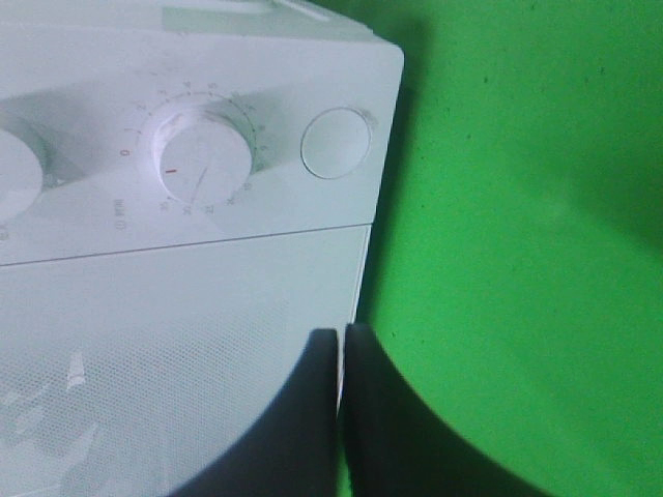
Estimate the camera's range to the point at (436, 320). Roughly is fine.

Approximately 24 cm

Identify the one closer to the camera: the point at (144, 186) or the point at (401, 182).

The point at (144, 186)

Which object, the point at (514, 391) or the point at (426, 333), has more distance to the camera?

The point at (426, 333)

